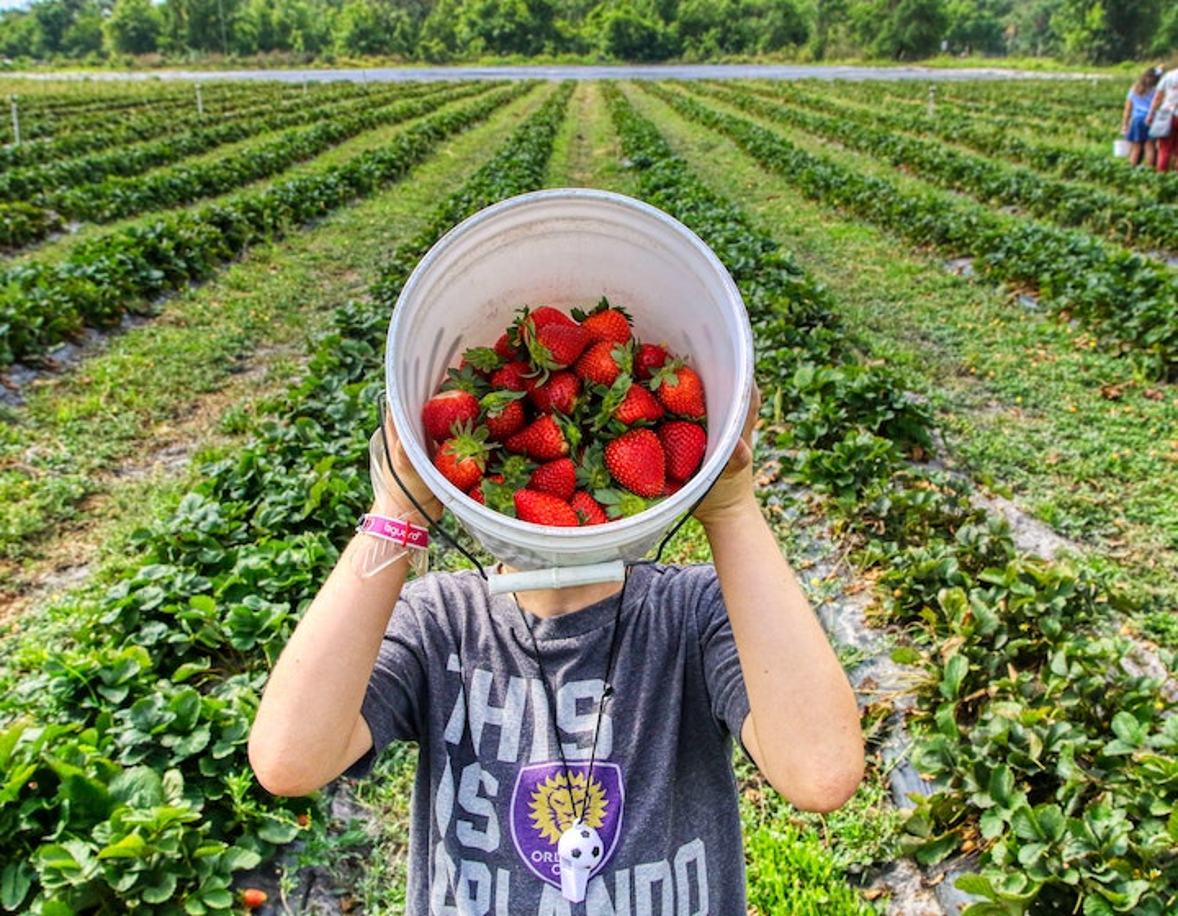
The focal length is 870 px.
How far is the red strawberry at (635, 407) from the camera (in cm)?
119.6
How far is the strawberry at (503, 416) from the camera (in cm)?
121.8
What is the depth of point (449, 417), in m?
1.204
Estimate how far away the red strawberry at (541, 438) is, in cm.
120.2
